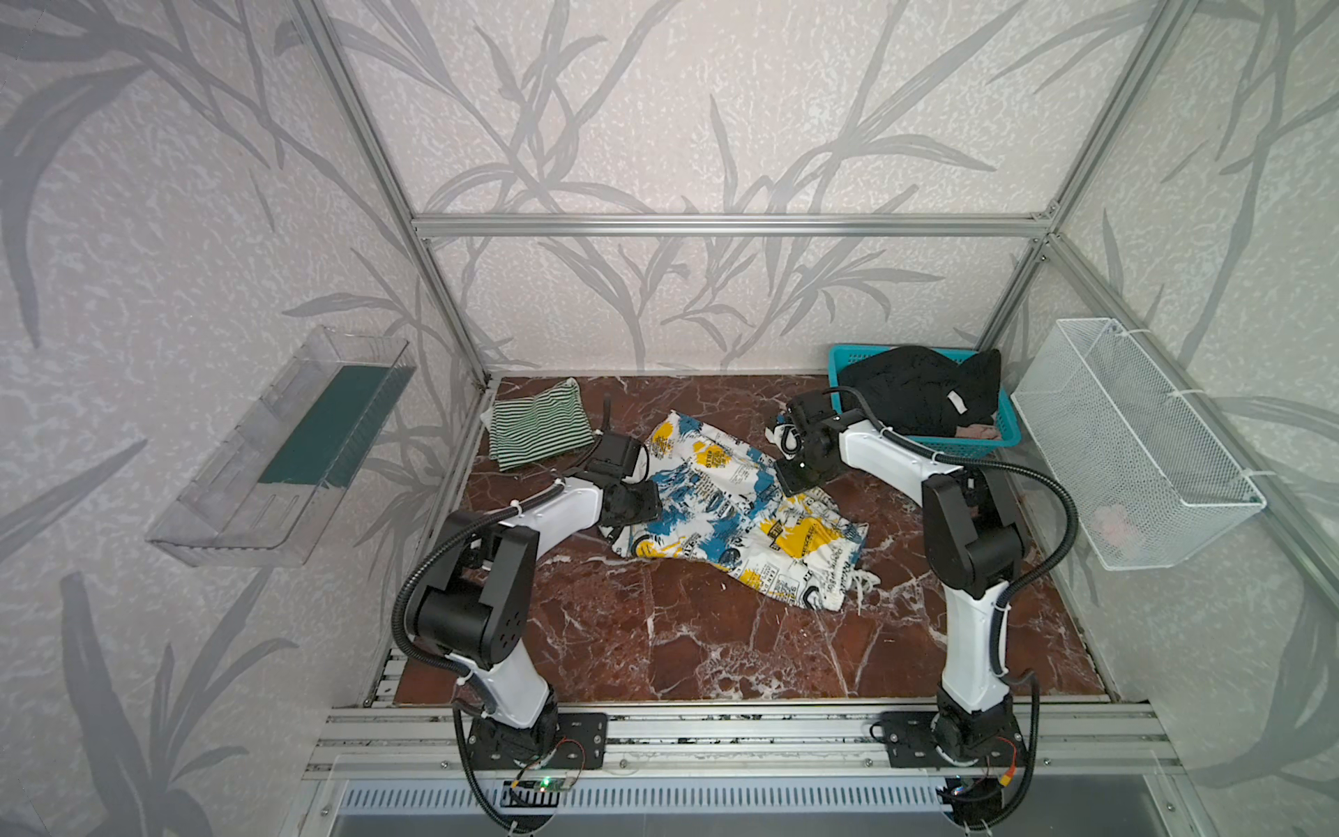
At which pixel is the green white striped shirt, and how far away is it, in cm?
(525, 429), 110.3 cm
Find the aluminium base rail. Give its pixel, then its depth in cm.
(359, 741), 76.3 cm
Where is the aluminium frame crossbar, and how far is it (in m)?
(425, 224), 0.957 m
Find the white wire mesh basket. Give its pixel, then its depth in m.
(1134, 495), 0.785 m
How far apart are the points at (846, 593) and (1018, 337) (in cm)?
69.1
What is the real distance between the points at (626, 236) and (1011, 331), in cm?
85.9
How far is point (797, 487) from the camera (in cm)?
89.3
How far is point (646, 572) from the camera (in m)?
0.92
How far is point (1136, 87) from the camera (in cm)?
78.0
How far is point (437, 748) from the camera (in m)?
0.77
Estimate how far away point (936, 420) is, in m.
1.03
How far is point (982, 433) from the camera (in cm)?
103.1
